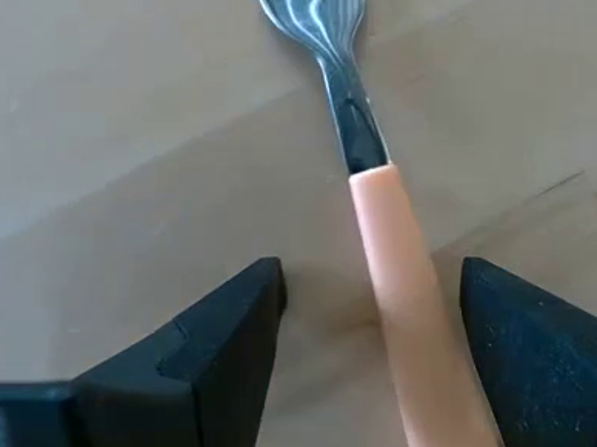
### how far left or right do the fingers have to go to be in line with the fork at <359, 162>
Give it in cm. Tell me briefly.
Best guess: 0.4 cm to the left.

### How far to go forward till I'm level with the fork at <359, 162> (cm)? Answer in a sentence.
I'd say 0.6 cm.

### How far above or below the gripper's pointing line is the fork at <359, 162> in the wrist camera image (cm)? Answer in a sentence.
Moving 2.6 cm up aligns it.

